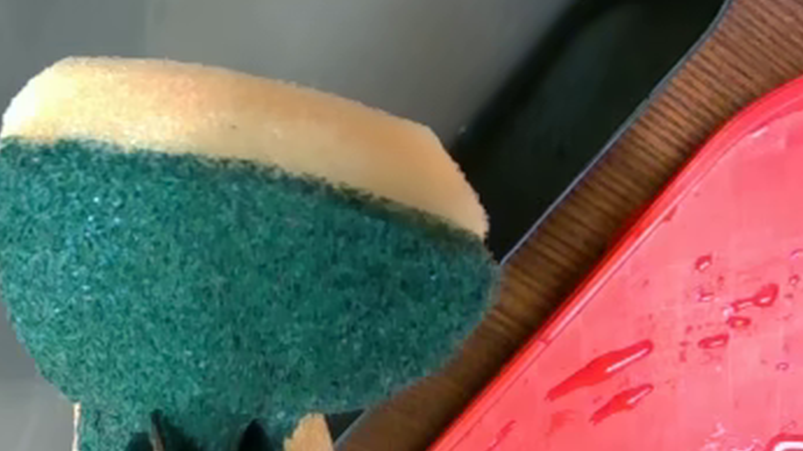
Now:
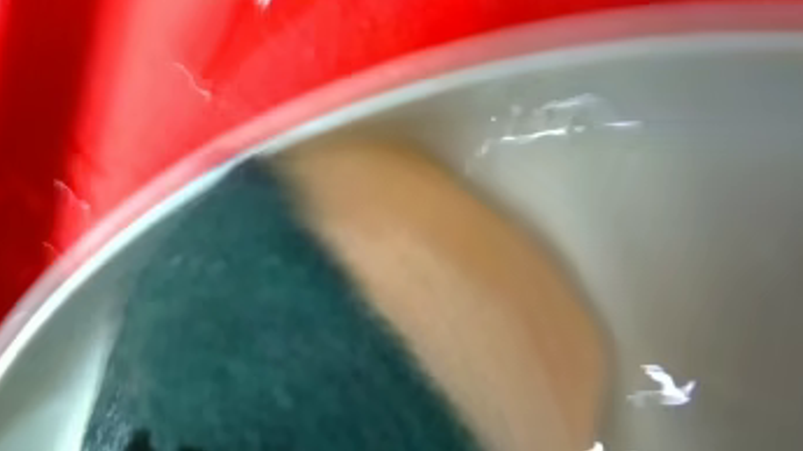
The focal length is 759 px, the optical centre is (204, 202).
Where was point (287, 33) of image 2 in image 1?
[605, 389]
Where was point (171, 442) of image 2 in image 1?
moved
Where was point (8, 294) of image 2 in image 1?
out of view
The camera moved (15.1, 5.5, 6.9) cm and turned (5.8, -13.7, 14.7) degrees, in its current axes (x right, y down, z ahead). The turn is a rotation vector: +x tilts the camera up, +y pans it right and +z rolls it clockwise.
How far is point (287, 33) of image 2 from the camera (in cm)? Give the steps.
In image 1: (605, 389)
Lens distortion: small
Corrected for the turn = (605, 389) rotated by (-5.8, 13.7, -14.7) degrees = (948, 357)
Shift in x = 948 - 287 = 661 px
Pixels from centre = 948 - 204 = 744 px
Depth = (focal length * move right - pixels from centre * move ahead) / shift = (759 * 15.1 - 744 * 6.9) / 661 = (11460.9 - 5133.6) / 661 = 6327.3 / 661 = 9.6 cm
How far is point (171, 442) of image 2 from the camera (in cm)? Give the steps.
In image 1: it moved, so can't triangulate
Estimated depth ~ 8.2 cm
